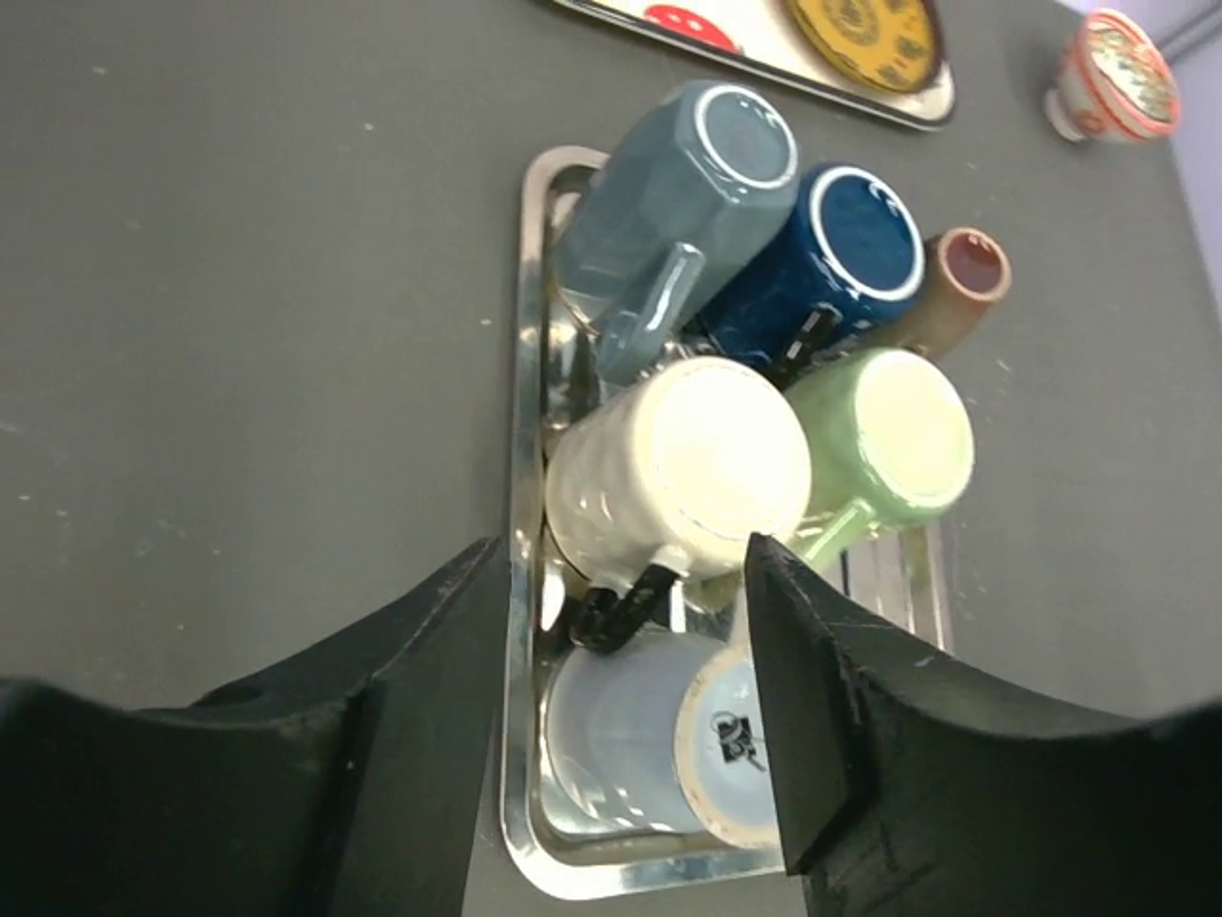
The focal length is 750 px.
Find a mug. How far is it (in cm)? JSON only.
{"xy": [697, 186], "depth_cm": 28.7}
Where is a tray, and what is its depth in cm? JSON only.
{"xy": [579, 858], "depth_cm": 29.9}
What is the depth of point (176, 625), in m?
0.26
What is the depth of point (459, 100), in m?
0.37
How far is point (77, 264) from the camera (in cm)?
27.8
